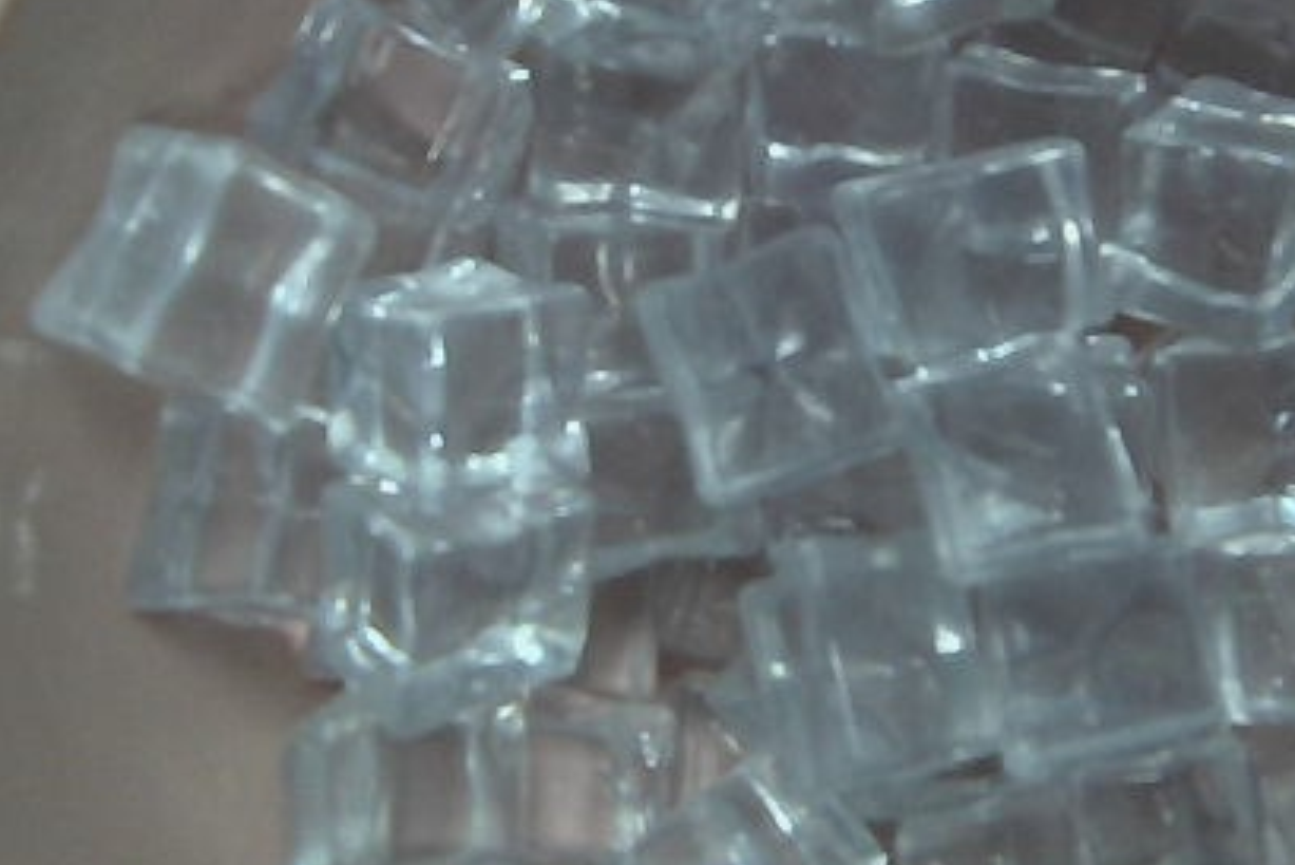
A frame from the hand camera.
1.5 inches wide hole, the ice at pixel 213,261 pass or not Yep
